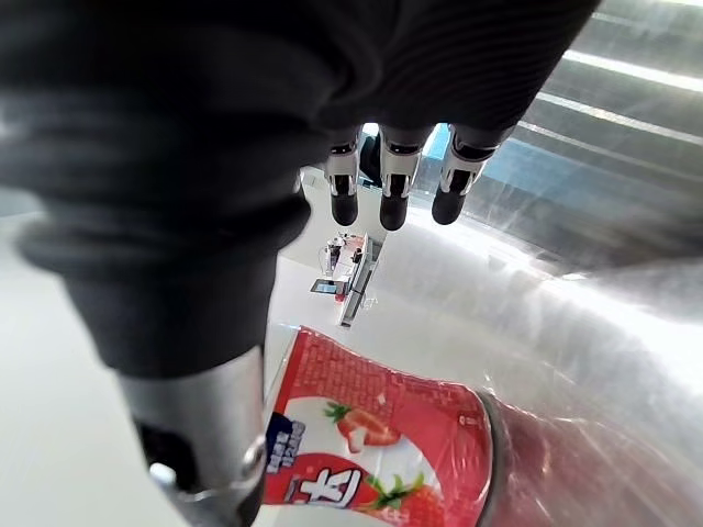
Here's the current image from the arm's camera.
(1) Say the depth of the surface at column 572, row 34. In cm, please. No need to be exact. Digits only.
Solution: 6
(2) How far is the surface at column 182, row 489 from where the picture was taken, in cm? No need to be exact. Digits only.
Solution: 7
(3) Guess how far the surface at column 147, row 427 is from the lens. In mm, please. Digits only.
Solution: 66
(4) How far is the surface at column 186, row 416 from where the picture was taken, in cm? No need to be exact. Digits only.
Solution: 7
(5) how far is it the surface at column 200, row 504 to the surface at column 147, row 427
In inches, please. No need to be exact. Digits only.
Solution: 1
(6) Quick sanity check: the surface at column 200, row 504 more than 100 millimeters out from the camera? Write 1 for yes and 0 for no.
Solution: 0
